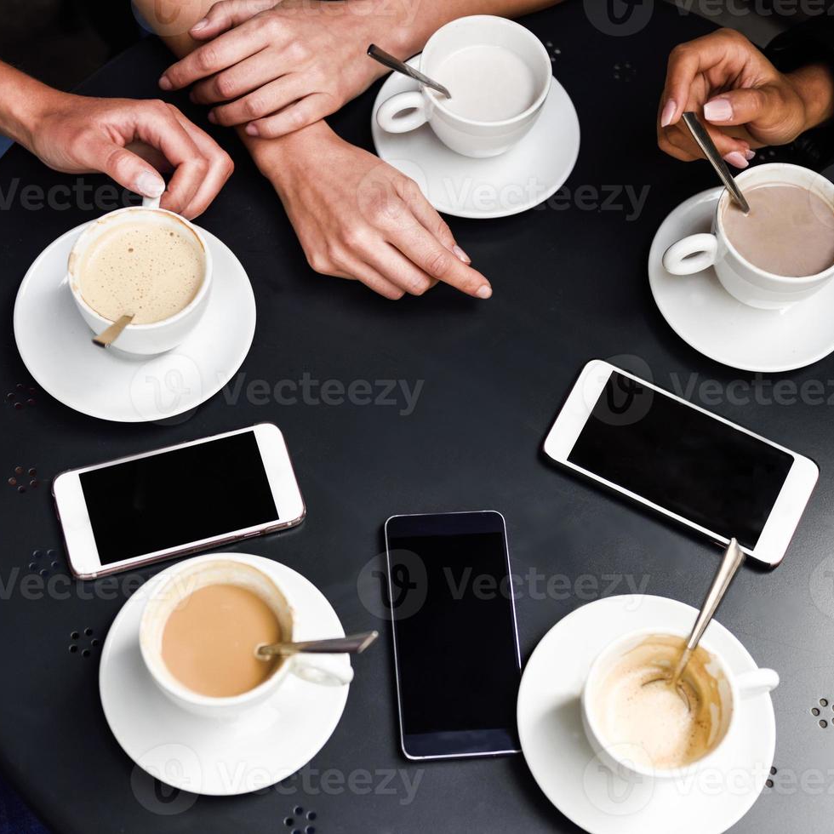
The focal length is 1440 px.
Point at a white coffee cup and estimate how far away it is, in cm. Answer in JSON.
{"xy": [254, 583], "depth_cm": 78.5}
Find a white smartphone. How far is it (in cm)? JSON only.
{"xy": [683, 461], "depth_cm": 87.1}
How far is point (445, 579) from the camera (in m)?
0.844
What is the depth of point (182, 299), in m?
0.847
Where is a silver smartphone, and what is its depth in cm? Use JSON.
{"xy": [177, 500], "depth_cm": 84.8}
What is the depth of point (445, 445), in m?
0.879
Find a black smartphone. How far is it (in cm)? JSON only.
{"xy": [454, 633], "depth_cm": 83.4}
